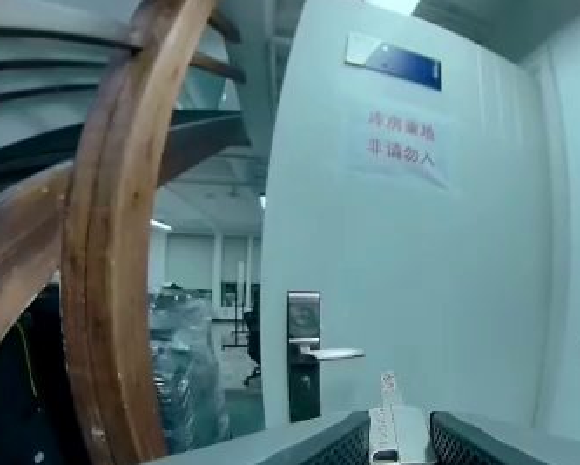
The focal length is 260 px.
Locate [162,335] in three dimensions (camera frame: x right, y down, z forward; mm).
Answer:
(-508, 365, 1006)

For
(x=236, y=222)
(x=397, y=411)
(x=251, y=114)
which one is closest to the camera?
(x=397, y=411)

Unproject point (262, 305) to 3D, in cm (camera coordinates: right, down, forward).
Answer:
(-6.3, 15.0, 56.0)

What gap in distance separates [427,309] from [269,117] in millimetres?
1969

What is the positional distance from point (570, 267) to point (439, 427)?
2.877ft

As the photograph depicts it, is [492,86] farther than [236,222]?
No

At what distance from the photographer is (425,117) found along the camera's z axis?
2.070 ft

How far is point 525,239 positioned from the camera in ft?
1.895

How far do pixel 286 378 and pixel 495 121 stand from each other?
0.934 meters

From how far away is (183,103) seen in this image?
8.948ft

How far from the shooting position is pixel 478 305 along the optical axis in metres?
0.549

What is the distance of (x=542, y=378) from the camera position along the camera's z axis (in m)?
0.490

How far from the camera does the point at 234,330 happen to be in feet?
13.342

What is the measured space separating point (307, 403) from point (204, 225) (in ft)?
13.023

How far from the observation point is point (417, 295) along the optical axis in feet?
1.832

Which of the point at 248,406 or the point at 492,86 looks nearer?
the point at 492,86

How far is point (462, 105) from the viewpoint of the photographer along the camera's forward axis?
0.641m

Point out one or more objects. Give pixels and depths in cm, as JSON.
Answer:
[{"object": "lock plate", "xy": [302, 354], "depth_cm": 53.4}, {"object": "key", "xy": [387, 432], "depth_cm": 7.9}]
